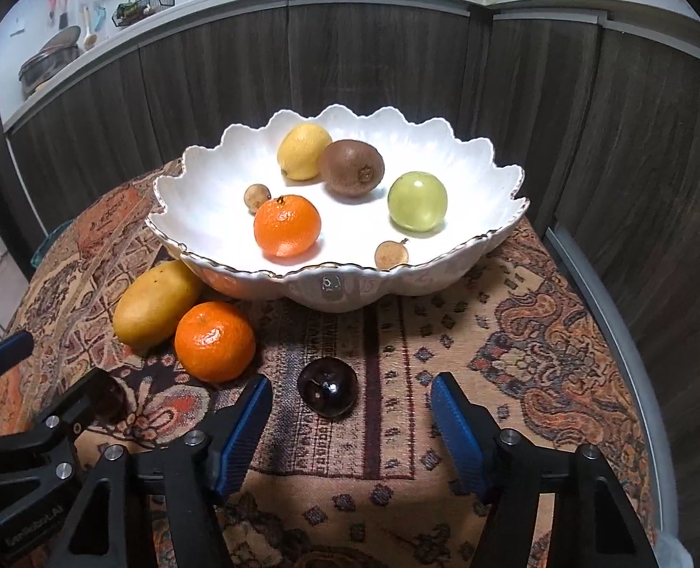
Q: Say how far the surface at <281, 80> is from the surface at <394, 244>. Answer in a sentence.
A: The distance is about 60.6 cm.
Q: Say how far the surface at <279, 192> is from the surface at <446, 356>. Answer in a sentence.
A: The distance is about 22.0 cm.
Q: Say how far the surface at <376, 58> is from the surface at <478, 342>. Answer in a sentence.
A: The distance is about 64.4 cm.
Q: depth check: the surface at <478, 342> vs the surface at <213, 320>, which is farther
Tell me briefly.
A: Probably the surface at <478, 342>.
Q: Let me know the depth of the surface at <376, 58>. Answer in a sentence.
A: Its depth is about 52.2 cm.
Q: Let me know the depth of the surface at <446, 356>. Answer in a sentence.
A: The depth is 15.9 cm.
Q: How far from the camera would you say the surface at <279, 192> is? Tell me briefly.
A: About 28.3 cm.
